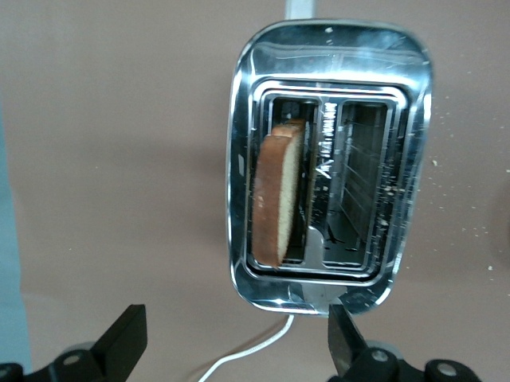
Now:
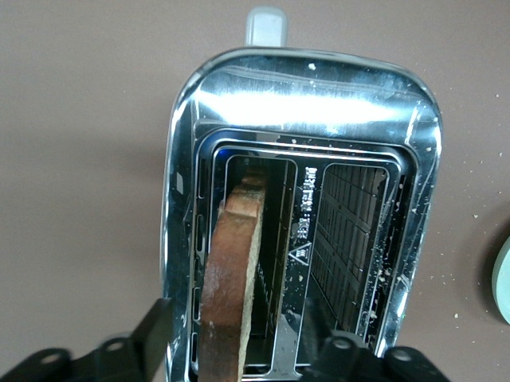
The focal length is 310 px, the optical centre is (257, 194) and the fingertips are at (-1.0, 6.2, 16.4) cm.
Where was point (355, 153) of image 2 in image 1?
[364, 92]
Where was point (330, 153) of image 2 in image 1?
[345, 93]
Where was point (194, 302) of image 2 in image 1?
[249, 206]
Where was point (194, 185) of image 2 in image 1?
[249, 120]
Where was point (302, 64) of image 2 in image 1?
[322, 29]
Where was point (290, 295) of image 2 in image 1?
[318, 201]
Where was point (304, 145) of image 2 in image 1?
[326, 88]
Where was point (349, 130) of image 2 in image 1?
[358, 74]
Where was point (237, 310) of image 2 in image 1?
[277, 189]
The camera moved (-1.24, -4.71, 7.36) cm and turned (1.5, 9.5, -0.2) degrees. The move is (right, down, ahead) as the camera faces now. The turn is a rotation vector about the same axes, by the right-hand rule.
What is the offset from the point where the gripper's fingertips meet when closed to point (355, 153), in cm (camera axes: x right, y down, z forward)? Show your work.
Same point in image 1: (364, 92)
Lens distortion: small
With the camera's turn undone = (364, 92) rotated by (-1.5, -9.5, 0.2) degrees = (309, 105)
Shift in y = 105 - 153 = -48 px
Pixels from centre = 105 - 194 = -89 px
Depth = (focal length · move down - pixels from centre · move ahead) / shift = (310 · (-4.71) - (-89) · 7.36) / (-48) = (-1460.1 - (-655.04)) / (-48) = -805.06 / (-48) = 16.8 cm
Right of the camera = (x - centre x) · depth / focal length = (355 - 257) · 16.8 / 310 = 5.3 cm
Down from the camera = (y - centre y) · depth / focal length = (153 - 194) · 16.8 / 310 = -2.2 cm
From the fingertips = (right, down, depth) - fingertips = (5.3, -2.2, 16.8) - (-1.0, 6.2, 16.4) = (6.3, -8.4, 0.4) cm
Is that point where the fingertips would close? no
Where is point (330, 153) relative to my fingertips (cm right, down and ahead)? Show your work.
Same point in image 1: (345, 93)
Lens distortion: small
With the camera's turn undone = (345, 93) rotated by (-1.5, -9.5, 0.2) degrees = (291, 105)
Shift in y = 105 - 153 = -48 px
Pixels from centre = 105 - 194 = -89 px
Depth = (focal length · move down - pixels from centre · move ahead) / shift = (310 · (-4.71) - (-89) · 7.36) / (-48) = (-1460.1 - (-655.04)) / (-48) = -805.06 / (-48) = 16.8 cm
Right of the camera = (x - centre x) · depth / focal length = (330 - 257) · 16.8 / 310 = 4.0 cm
Down from the camera = (y - centre y) · depth / focal length = (153 - 194) · 16.8 / 310 = -2.2 cm
From the fingertips = (right, down, depth) - fingertips = (4.0, -2.2, 16.8) - (-1.0, 6.2, 16.4) = (5.0, -8.4, 0.4) cm
Is that point where the fingertips would close? no
